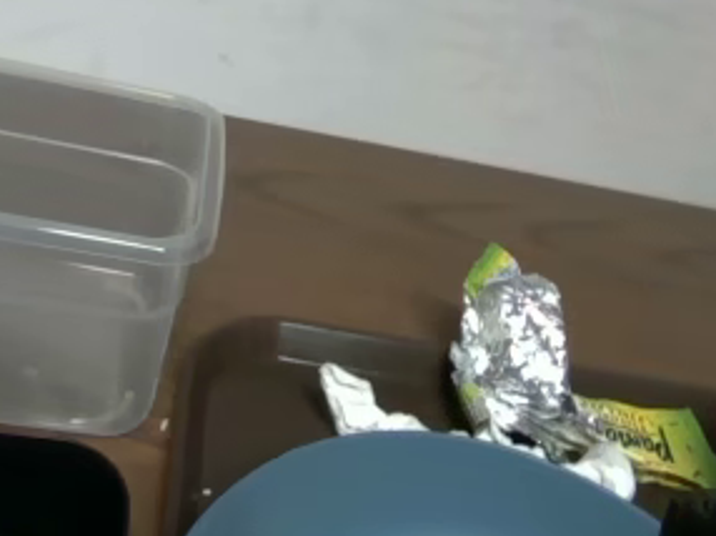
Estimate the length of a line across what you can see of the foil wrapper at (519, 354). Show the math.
Physical size ≈ 5.2 cm
Edge pixels: (453, 375), (563, 342)
Size in the image = √((563 - 453)² + (375 - 342)²) = 115 px
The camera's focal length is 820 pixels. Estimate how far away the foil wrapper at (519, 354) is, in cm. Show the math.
Distance from the camera = focal length · physical size / size in the image = 820 · 5.2 / 115 = 37.1 cm
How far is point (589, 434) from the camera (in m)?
0.35
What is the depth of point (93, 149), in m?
0.38
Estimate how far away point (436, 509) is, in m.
0.29
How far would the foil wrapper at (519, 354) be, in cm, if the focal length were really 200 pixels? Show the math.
Distance from the camera = focal length · physical size / size in the image = 200 · 5.2 / 115 = 9.0 cm
